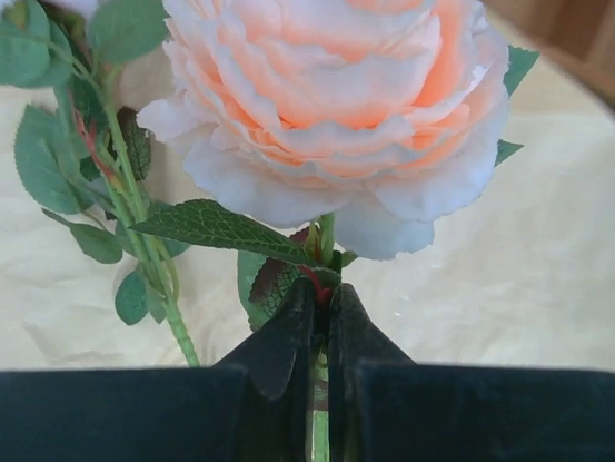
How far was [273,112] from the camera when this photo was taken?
92mm

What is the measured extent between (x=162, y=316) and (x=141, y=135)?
0.094 metres

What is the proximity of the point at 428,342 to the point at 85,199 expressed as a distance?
199mm

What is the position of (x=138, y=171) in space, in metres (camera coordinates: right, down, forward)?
(-0.082, -0.029, 0.236)

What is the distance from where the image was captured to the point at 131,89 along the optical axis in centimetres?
24.0

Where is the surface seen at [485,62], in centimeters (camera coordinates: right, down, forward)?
(3.6, -3.4, 9.5)

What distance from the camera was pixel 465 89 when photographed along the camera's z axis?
0.300 feet

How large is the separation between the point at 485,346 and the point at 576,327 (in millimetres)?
49

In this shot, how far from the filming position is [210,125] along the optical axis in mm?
105

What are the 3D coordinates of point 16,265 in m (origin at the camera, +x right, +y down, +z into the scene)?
(-0.145, 0.017, 0.244)

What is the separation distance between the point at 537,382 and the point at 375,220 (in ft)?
0.223

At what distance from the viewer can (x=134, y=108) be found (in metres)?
0.241

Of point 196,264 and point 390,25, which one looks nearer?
point 390,25

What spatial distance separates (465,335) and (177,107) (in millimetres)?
220

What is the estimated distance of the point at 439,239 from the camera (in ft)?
0.887

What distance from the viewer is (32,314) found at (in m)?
0.247

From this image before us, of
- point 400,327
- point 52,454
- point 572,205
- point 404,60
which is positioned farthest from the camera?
point 400,327

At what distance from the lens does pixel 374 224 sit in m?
0.100

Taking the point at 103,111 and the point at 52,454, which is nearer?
the point at 52,454

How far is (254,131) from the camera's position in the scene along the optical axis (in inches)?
3.71

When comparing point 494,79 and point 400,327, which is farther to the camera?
point 400,327

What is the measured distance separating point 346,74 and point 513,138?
193 mm

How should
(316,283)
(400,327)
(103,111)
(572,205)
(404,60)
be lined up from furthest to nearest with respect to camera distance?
(400,327), (572,205), (103,111), (316,283), (404,60)
